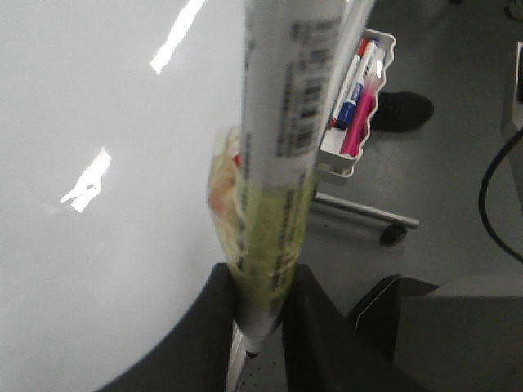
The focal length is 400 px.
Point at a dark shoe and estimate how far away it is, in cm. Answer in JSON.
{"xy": [404, 110], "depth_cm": 137.1}
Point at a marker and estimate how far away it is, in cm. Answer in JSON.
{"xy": [278, 164], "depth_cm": 8.4}
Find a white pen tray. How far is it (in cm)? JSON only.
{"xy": [356, 99], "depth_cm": 51.6}
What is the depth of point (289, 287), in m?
0.098
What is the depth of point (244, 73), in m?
0.078
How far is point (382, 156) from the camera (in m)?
1.339
